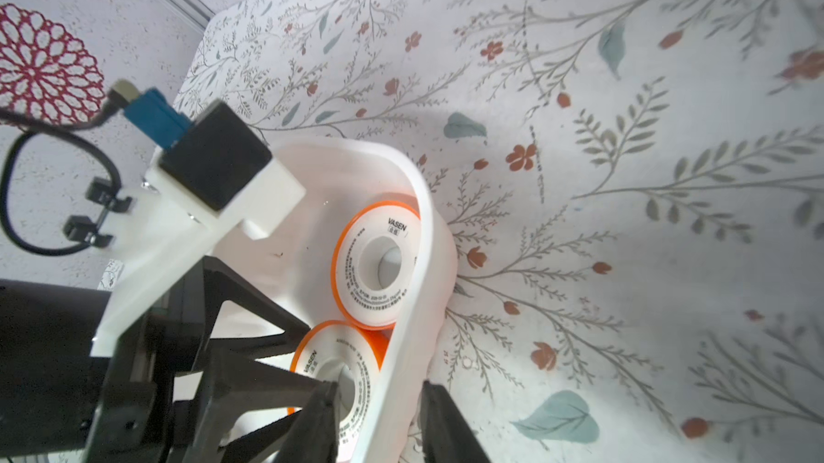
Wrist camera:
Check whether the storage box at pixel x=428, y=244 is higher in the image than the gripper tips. yep
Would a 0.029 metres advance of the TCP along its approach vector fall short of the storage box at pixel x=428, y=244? yep
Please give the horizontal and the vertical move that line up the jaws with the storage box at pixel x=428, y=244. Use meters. right: 0.021, up: 0.023
